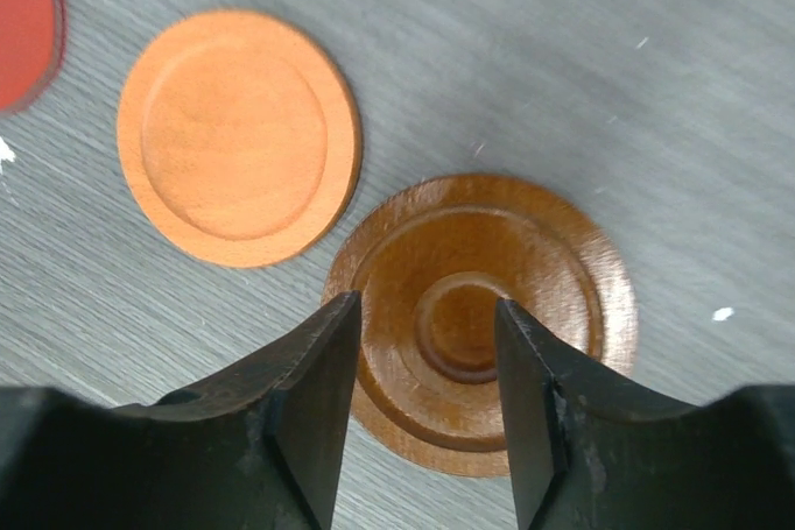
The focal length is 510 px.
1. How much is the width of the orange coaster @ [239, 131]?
3.5 inches
